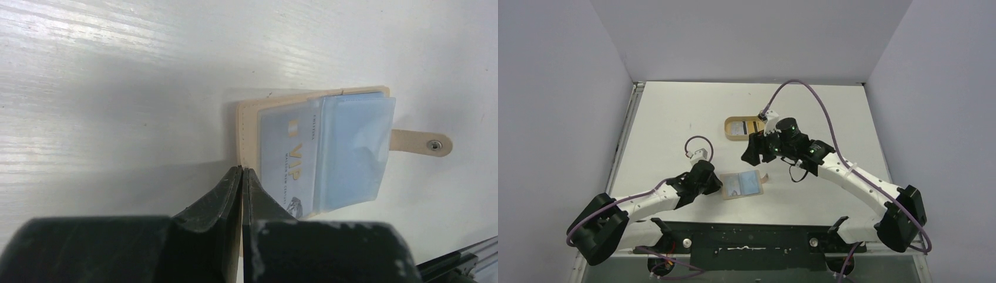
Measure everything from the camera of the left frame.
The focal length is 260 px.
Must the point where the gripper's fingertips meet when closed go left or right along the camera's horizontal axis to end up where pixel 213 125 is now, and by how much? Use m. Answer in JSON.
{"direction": "left", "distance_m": 0.019}

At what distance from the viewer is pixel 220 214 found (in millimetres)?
81

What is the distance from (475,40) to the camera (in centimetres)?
28.4

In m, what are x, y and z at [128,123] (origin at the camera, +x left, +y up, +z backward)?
(0.064, 0.011, -0.131)

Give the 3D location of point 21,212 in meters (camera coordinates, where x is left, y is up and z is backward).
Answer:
(0.108, -0.032, -0.118)

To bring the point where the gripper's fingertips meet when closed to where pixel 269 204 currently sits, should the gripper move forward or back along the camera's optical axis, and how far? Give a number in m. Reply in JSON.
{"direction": "back", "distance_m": 0.059}

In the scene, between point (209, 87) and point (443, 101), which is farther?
point (443, 101)

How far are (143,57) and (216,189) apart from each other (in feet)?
0.251

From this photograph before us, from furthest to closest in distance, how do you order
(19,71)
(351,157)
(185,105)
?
(351,157) → (185,105) → (19,71)

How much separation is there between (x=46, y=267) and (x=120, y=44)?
117 millimetres

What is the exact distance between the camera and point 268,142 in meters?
0.162

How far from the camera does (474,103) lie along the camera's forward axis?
12.57 inches

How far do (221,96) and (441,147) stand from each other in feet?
0.614

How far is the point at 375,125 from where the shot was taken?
21.0 centimetres

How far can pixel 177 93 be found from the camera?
140mm

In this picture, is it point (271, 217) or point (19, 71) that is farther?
point (19, 71)

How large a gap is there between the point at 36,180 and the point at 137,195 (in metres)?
0.046

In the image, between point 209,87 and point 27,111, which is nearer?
point 27,111

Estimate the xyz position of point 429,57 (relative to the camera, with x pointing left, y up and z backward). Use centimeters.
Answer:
(-17.4, 8.6, -24.8)

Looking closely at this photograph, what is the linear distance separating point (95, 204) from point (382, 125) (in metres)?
0.213

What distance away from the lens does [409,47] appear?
0.757ft

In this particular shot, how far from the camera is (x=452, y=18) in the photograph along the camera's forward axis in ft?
0.825

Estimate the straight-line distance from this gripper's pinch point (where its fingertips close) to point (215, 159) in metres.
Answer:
0.023

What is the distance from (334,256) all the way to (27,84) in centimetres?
13.8

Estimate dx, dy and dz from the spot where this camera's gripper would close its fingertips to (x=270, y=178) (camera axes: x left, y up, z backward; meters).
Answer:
(-0.017, -0.006, -0.021)

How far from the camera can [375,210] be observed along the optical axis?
0.265 metres

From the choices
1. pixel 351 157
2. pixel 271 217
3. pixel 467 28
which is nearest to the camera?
pixel 271 217
